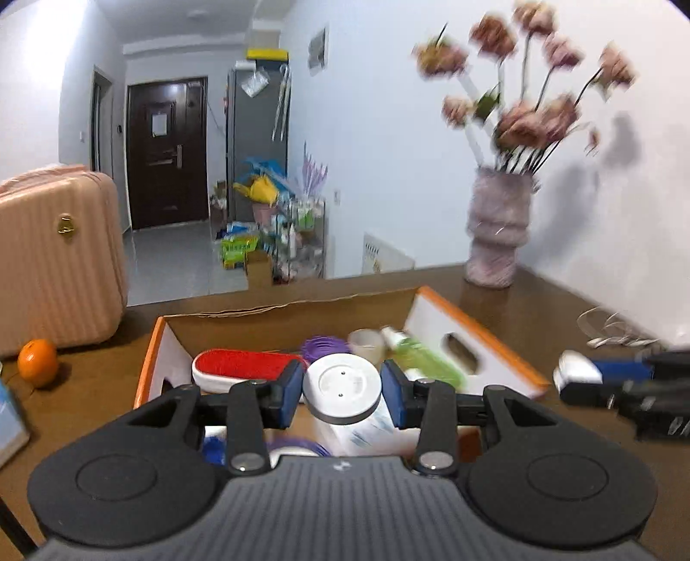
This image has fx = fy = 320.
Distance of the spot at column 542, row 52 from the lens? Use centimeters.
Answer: About 53.2 centimeters from the camera.
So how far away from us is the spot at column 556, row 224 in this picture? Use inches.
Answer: The spot at column 556, row 224 sits about 25.7 inches away.
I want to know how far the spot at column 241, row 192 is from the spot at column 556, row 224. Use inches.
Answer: Best guess: 99.9 inches.
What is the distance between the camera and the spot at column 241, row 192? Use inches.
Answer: Roughly 104.3 inches from the viewpoint.
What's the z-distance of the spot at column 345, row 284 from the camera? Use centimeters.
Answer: 59.5 centimeters, roughly.
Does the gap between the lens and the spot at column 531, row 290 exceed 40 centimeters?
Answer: Yes.
